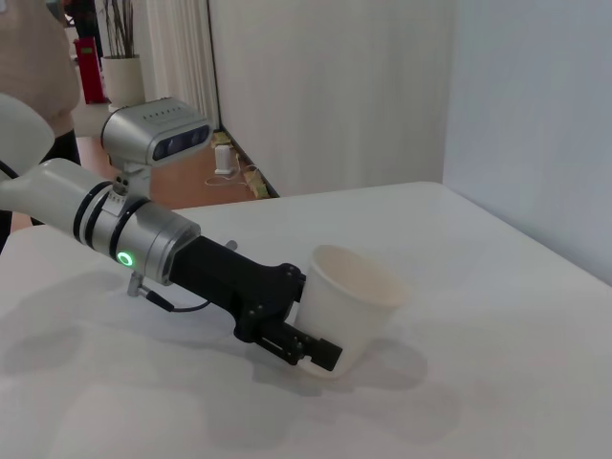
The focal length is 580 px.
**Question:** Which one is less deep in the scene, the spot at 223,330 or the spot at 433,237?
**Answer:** spot at 223,330

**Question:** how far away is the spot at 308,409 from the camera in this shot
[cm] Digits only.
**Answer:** 39.2

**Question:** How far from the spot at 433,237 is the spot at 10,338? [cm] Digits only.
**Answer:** 42.7

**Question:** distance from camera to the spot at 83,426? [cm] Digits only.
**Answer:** 37.7

